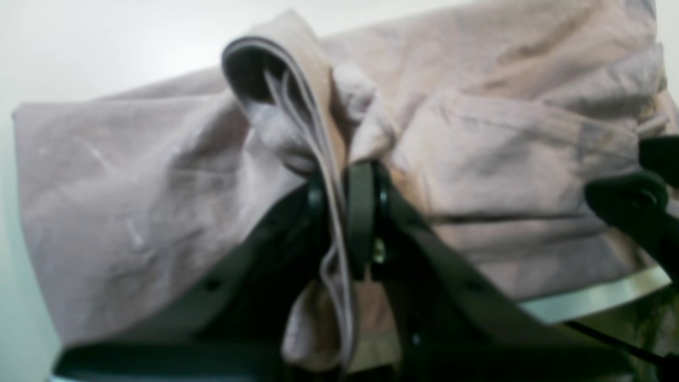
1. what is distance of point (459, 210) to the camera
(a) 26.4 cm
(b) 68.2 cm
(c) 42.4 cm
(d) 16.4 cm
(d)
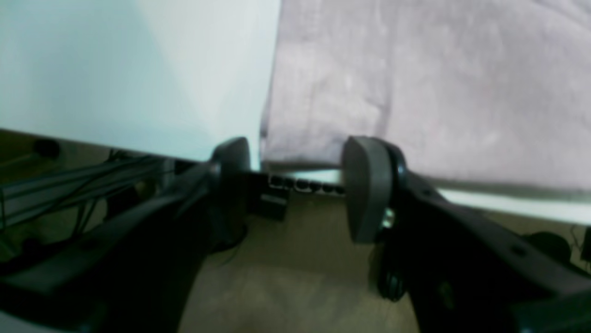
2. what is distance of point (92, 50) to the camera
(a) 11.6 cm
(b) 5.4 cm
(a)
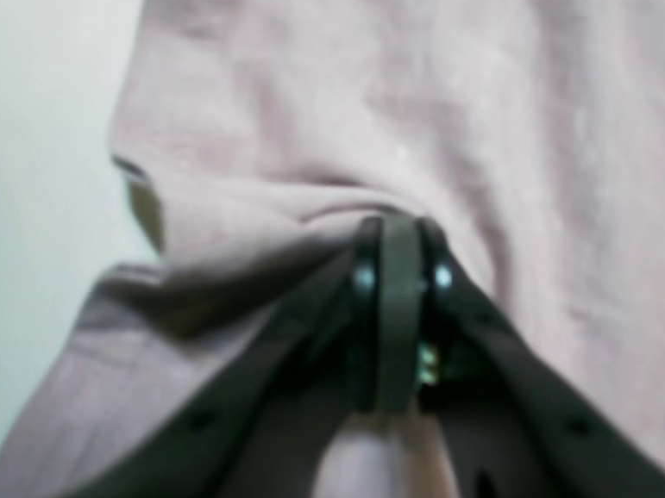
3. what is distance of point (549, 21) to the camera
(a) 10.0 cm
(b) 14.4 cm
(b)
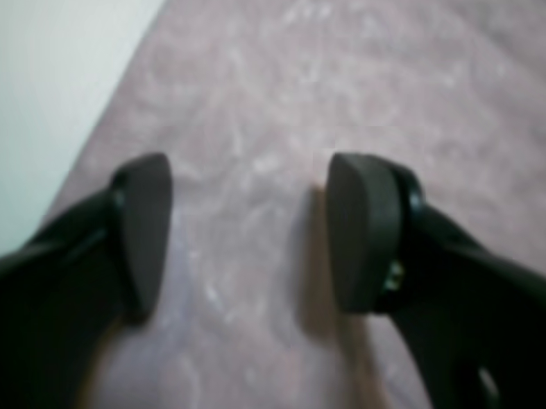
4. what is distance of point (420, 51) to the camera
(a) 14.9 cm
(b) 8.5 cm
(a)
